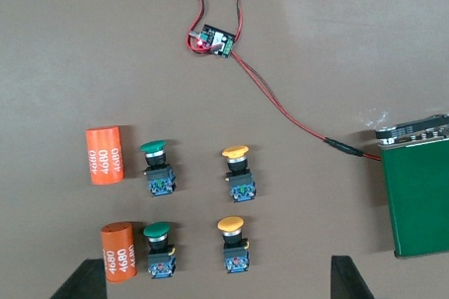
If this photo were mirrored horizontally, on which side of the green-capped button at x=157, y=230 would the gripper appear, left or right?
[A] right
[B] left
Answer: B
If an outpainting tool extended the scene outward past the green-capped button at x=157, y=230, away from the yellow-orange cap at x=234, y=152, which border would grow, right or left?
[A] right
[B] left
Answer: B
